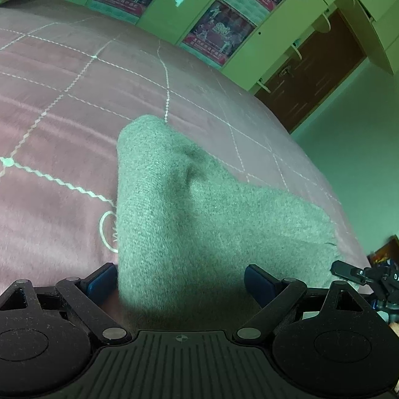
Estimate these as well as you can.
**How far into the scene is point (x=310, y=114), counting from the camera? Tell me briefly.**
Maybe 2731 millimeters.

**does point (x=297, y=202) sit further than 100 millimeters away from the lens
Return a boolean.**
true

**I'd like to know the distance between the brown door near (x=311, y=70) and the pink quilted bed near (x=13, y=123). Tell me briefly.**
That's roughly 2989 millimeters.

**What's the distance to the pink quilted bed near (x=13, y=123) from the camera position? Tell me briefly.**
It's 142 millimeters away.

